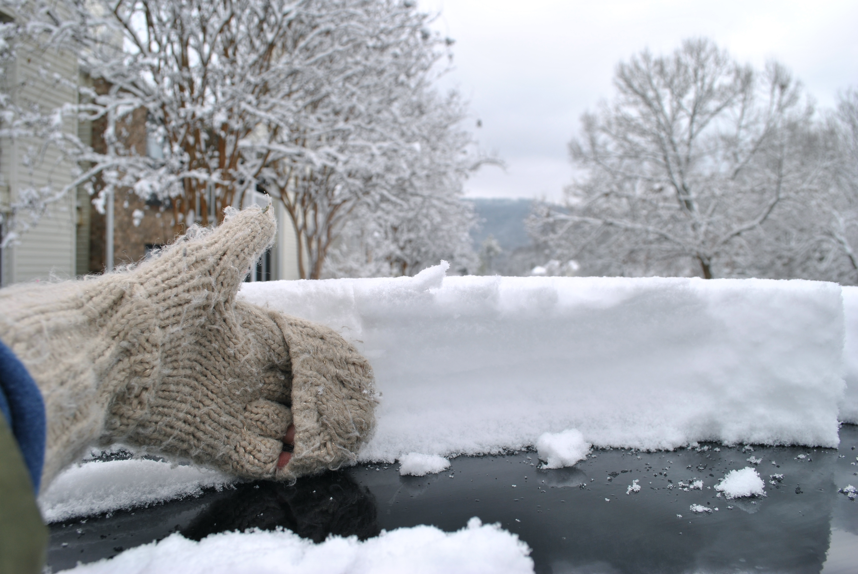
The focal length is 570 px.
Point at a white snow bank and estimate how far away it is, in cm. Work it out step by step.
Position in the image: (583, 356)
Edges: (239, 296), (840, 369)
Size in pixels = √((840 - 239)² + (369 - 296)²) = 605 px
Actual size ≈ 40.4 cm
Depth = focal length × actual size / size in pixels = 570 × 40.4 / 605 = 38.1 cm
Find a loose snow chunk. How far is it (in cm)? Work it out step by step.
Position in the image: (328, 555)
Edges: (75, 569), (528, 548)
Size in pixels = √((528 - 75)² + (569 - 548)²) = 453 px
Actual size ≈ 20.7 cm
Depth = focal length × actual size / size in pixels = 570 × 20.7 / 453 = 26.0 cm
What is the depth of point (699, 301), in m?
0.38
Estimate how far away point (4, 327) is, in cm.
20.7
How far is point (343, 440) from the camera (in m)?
0.33
